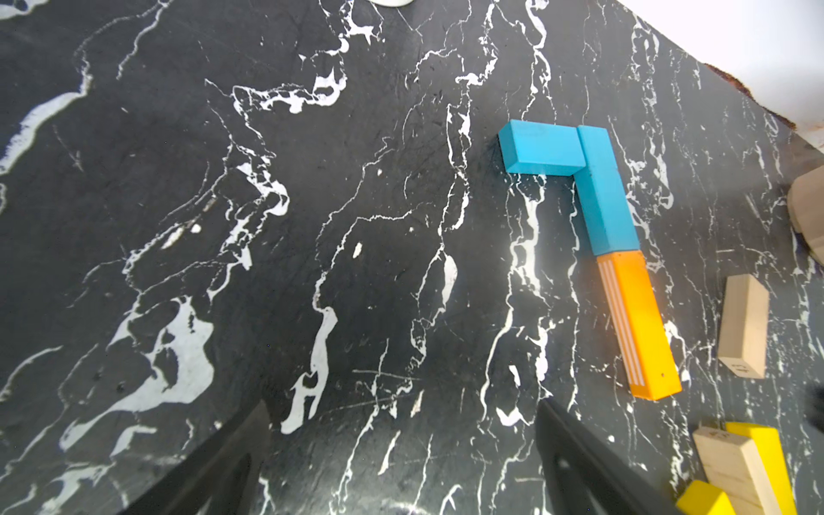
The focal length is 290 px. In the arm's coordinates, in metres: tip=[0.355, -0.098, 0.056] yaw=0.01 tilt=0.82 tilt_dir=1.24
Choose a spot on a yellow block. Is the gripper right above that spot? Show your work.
Yellow block: at (633, 308)
Where the gripper would land: (369, 391)
Offset right in the image ≈ 0.169 m
Offset up in the image ≈ 0.040 m
Image right, in the arm's axes = (cos(yaw), sin(yaw)) = (cos(0.01), sin(0.01)) = (1.000, 0.010)
Image up, in the arm's axes = (-sin(yaw), cos(yaw)) = (-0.010, 1.000)
Move = offset right × image right + offset up × image up = 0.169 × (1.000, 0.010) + 0.040 × (-0.010, 1.000) = (0.169, 0.042) m
Goal = tip + move = (0.355, -0.098) + (0.169, 0.042) = (0.524, -0.056) m
Length of the move = √(0.169² + 0.042²) = 0.174 m
Lined up (within 0.02 m)? 0.174 ≥ 0.02, so no
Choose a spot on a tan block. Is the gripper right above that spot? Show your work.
Tan block: at (742, 338)
Where the gripper would land: (369, 391)
Offset right in the image ≈ 0.279 m
Offset up in the image ≈ 0.022 m
Image right, in the arm's axes = (cos(yaw), sin(yaw)) = (cos(0.01), sin(0.01)) = (1.000, 0.010)
Image up, in the arm's axes = (-sin(yaw), cos(yaw)) = (-0.010, 1.000)
Move = offset right × image right + offset up × image up = 0.279 × (1.000, 0.010) + 0.022 × (-0.010, 1.000) = (0.279, 0.025) m
Goal = tip + move = (0.355, -0.098) + (0.279, 0.025) = (0.634, -0.073) m
Length of the move = √(0.279² + 0.025²) = 0.280 m
Lined up (within 0.02 m)? 0.280 ≥ 0.02, so no
